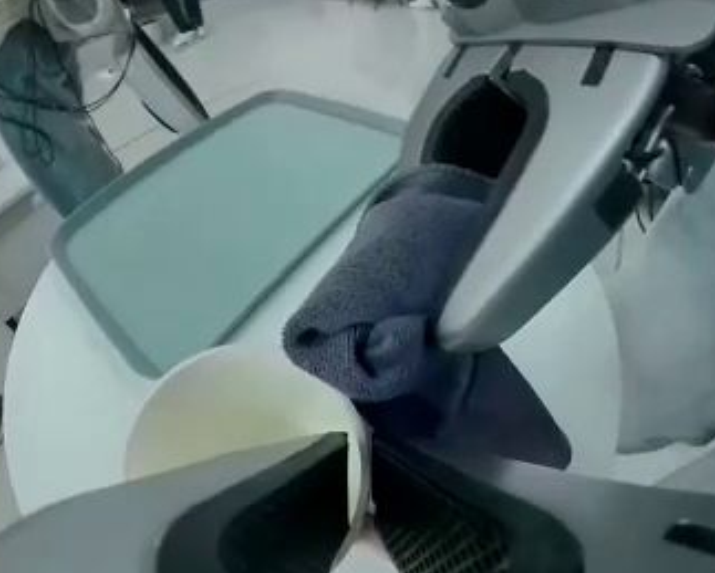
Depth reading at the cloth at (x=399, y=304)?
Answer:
roughly 9.1cm
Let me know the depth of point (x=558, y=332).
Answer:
roughly 20.3cm
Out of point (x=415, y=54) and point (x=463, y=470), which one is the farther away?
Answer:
point (x=415, y=54)
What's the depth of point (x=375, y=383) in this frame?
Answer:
roughly 8.8cm
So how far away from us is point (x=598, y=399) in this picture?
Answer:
roughly 17.7cm
